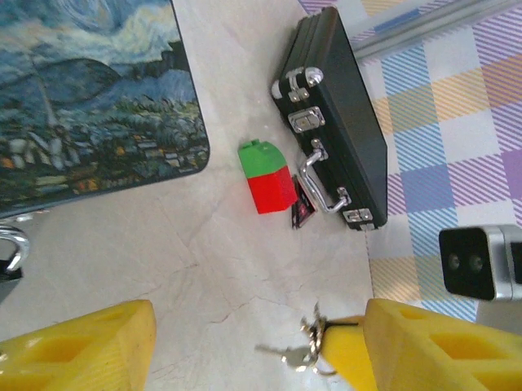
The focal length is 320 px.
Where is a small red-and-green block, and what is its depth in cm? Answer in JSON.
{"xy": [263, 162], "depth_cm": 30.3}
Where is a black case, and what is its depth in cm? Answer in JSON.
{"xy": [320, 94], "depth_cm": 36.4}
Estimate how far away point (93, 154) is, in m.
0.106
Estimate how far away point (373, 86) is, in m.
0.730
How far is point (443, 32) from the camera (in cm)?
65.6
